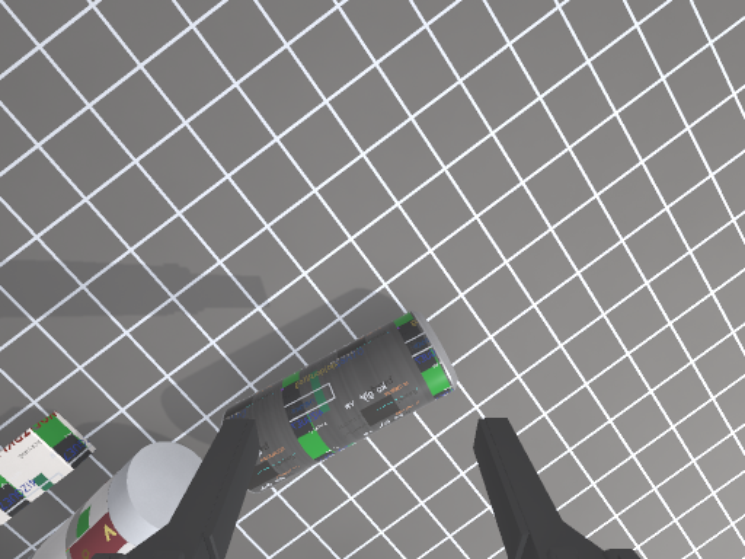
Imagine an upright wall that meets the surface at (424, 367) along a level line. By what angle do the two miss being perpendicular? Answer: 10°
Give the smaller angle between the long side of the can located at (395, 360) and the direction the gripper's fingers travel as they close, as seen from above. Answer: 28°
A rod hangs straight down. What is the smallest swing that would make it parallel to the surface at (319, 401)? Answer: 57°
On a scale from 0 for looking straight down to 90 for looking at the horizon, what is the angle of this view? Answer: 10°
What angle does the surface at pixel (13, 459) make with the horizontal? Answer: 0°
